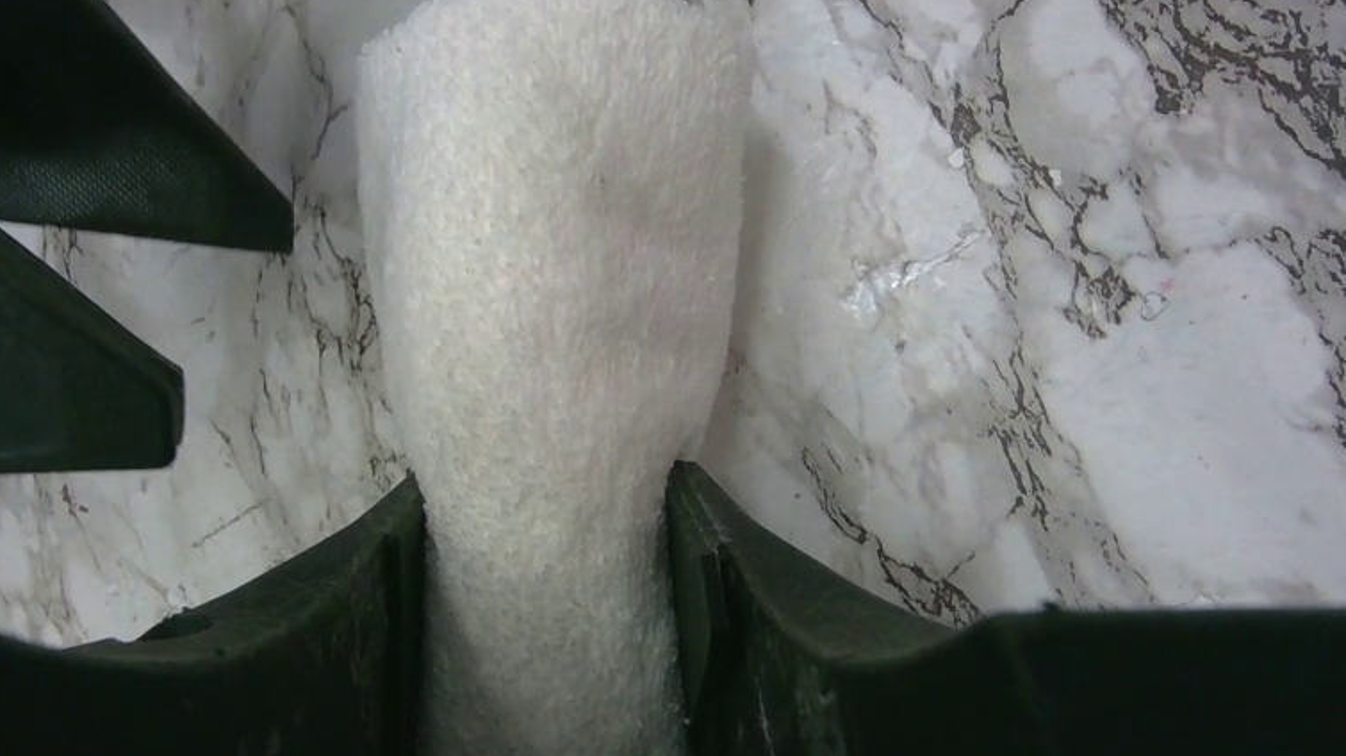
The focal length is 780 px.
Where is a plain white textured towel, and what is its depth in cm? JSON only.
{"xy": [555, 84], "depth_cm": 11.7}
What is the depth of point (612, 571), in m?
0.12
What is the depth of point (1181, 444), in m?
0.13
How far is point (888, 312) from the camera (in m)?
0.15
